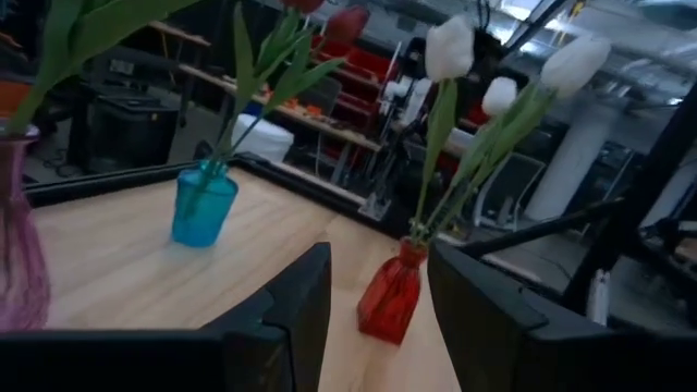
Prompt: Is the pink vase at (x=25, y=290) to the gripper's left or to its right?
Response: left

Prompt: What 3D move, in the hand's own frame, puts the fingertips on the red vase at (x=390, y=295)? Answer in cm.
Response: 3.2 cm to the right, 17.2 cm down and 22.5 cm forward

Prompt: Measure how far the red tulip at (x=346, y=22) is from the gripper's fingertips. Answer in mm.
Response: 334 mm

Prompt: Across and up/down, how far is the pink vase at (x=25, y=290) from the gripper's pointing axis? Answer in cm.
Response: 22.5 cm to the left and 8.0 cm down

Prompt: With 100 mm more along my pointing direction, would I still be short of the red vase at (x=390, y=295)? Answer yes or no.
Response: yes

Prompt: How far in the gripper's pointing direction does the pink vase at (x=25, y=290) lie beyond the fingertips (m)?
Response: 0.099 m

